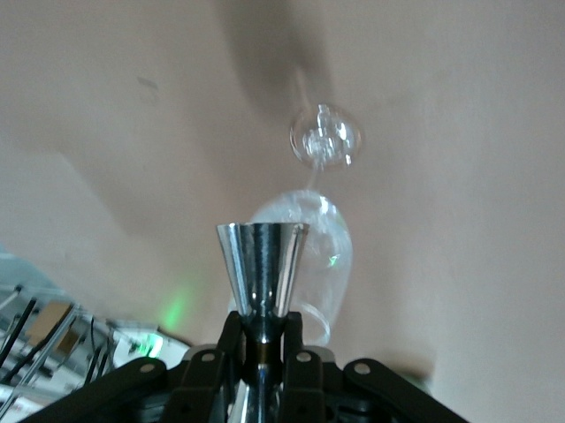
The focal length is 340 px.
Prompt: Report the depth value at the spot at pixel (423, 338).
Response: The camera is 56.2 cm from the spot at pixel (423, 338).

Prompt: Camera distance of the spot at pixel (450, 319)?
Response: Maybe 50.3 cm.

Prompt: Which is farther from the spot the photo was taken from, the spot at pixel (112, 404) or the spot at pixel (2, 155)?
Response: That's the spot at pixel (2, 155).

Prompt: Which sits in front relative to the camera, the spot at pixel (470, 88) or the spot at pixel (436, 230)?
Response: The spot at pixel (470, 88).

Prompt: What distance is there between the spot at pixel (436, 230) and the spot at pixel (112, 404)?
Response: I get 36.5 cm.

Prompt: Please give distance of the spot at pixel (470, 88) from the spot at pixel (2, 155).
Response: Estimated: 56.7 cm.

